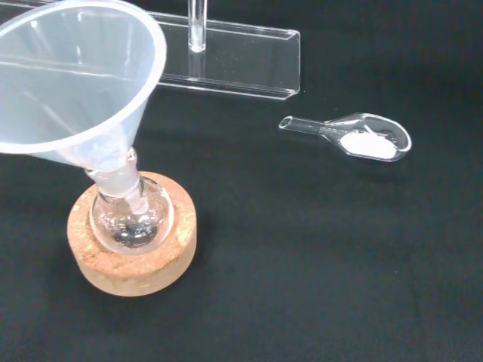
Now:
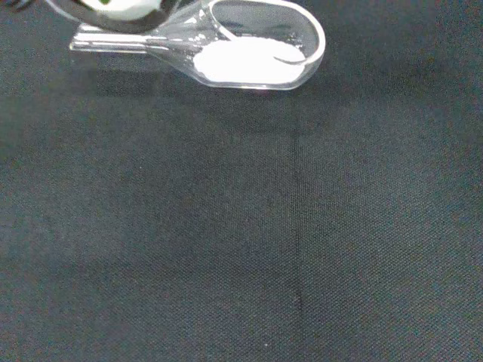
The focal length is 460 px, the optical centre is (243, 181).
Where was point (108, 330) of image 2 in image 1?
[323, 259]
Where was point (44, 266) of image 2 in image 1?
[285, 230]
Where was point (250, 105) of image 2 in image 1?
[371, 167]
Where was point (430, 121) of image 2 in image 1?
[458, 185]
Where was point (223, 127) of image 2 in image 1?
[359, 176]
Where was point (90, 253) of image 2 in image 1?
[307, 226]
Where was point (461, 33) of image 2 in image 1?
[469, 146]
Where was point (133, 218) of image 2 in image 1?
[324, 213]
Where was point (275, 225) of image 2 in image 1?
[392, 223]
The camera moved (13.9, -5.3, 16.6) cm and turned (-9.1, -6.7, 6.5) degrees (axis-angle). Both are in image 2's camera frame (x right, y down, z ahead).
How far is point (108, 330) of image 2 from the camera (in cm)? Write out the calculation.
In image 1: (323, 259)
Lens distortion: small
Corrected for the turn = (323, 259) rotated by (9.1, 6.7, -6.5) degrees = (383, 174)
Shift in x = 383 − 108 = 275 px
Pixels from centre = 383 − 243 = 140 px
Depth = (focal length × move right − pixels from centre × move ahead) ÷ shift = (460 × 13.9 − 140 × 16.6) ÷ 275 = (6394 − 2324) ÷ 275 = 4070 ÷ 275 = 14.8 cm
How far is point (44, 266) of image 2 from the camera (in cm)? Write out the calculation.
In image 1: (285, 230)
Lens distortion: small
Corrected for the turn = (285, 230) rotated by (9.1, 6.7, -6.5) degrees = (341, 149)
Shift in x = 341 − 44 = 297 px
Pixels from centre = 341 − 243 = 98 px
Depth = (focal length × move right − pixels from centre × move ahead) ÷ shift = (460 × 13.9 − 98 × 16.6) ÷ 297 = (6394 − 1626.8) ÷ 297 = 4767.2 ÷ 297 = 16.1 cm
